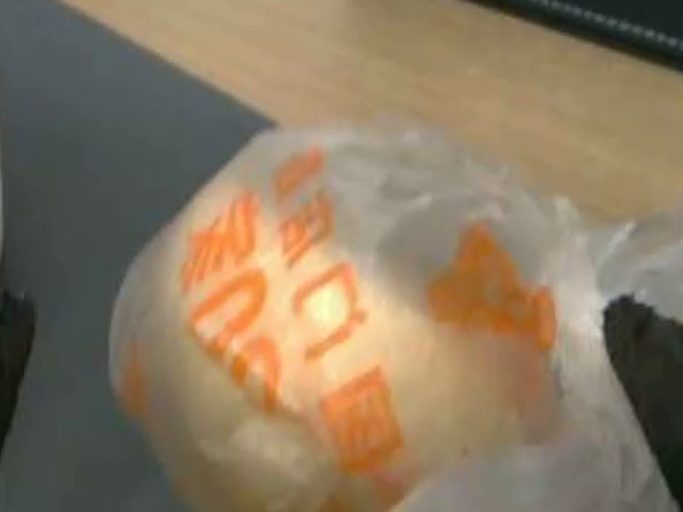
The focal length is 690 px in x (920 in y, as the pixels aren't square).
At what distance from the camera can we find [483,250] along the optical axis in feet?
0.415

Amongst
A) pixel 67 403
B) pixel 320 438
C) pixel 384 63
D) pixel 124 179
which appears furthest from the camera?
pixel 384 63

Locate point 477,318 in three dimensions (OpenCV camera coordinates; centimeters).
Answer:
(2.3, 0.8, 11.9)

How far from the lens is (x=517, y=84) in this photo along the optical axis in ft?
1.044

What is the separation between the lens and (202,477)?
0.401 ft

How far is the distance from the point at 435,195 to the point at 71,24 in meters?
0.267

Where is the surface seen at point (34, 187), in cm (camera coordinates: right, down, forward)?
(-11.7, -2.0, 25.4)

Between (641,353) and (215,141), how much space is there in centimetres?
19.3

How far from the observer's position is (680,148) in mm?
292

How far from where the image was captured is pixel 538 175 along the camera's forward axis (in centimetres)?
27.6

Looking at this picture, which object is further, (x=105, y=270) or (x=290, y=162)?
(x=105, y=270)

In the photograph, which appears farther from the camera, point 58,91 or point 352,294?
point 58,91

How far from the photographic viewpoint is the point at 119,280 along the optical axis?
22.4 cm

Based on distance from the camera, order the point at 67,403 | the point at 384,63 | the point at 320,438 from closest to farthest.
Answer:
1. the point at 320,438
2. the point at 67,403
3. the point at 384,63

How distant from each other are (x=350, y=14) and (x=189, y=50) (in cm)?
8.4

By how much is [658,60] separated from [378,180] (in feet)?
0.801

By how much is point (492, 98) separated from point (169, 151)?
139mm

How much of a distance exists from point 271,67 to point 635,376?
23.2 centimetres

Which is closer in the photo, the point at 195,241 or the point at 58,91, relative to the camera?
the point at 195,241

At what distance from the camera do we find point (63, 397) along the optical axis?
19.2 cm

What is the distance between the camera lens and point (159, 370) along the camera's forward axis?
0.422 feet

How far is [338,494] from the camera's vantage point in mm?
113

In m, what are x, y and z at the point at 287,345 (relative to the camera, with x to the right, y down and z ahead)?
(-0.009, 0.012, 0.118)
